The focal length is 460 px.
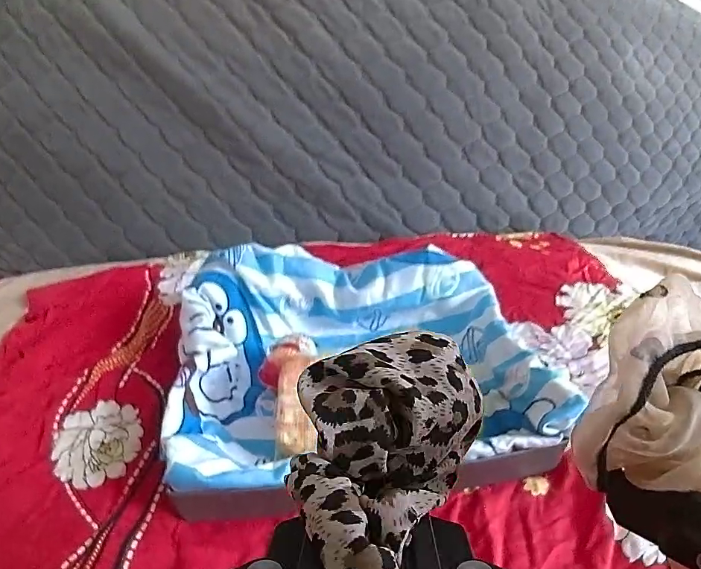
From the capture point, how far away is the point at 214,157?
0.633m

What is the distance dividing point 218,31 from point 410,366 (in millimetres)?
639

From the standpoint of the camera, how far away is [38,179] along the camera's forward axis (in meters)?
0.569

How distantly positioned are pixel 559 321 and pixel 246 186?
1.522 feet

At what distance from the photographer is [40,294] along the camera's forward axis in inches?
19.69

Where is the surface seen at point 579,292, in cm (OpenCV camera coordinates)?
(28.8, 0.2, 53.1)

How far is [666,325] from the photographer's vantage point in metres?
0.084

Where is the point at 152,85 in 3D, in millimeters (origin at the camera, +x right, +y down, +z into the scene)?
(-280, -294, 572)

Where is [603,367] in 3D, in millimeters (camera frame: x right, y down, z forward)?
(260, 77, 416)

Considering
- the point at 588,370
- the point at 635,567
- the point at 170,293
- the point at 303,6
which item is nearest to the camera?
the point at 635,567

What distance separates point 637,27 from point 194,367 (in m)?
0.962

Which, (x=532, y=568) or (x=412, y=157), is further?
(x=412, y=157)

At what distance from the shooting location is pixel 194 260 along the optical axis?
593mm

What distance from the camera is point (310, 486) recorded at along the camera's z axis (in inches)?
3.39

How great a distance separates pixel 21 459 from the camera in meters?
0.296

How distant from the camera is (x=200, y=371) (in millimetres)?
353

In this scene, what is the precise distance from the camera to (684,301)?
0.088 meters

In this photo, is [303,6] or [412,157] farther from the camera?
[412,157]

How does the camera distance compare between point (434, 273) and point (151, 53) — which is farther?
point (151, 53)

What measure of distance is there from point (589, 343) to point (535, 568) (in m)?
0.275

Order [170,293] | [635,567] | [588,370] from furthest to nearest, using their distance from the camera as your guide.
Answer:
[170,293]
[588,370]
[635,567]

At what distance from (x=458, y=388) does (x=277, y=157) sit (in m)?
0.605

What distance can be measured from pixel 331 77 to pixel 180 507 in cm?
58.2
